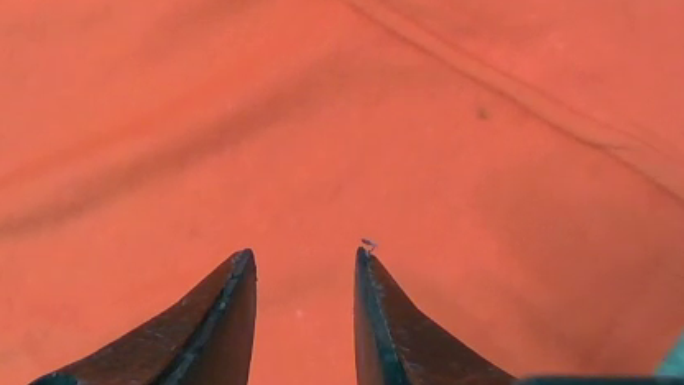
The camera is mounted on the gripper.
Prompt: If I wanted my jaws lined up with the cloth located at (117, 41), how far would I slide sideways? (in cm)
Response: left by 8.1

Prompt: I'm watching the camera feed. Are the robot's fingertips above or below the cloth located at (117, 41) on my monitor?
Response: below

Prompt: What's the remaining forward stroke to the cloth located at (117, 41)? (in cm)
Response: 13.3

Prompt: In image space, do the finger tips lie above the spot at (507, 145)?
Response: no

